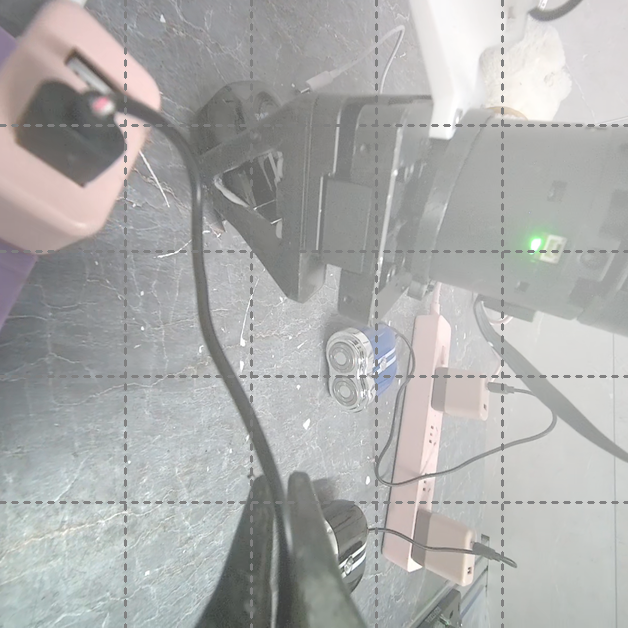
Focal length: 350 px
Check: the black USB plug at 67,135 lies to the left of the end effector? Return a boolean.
True

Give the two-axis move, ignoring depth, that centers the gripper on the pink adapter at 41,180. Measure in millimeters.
44 left; 77 up

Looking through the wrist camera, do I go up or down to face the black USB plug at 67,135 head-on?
up

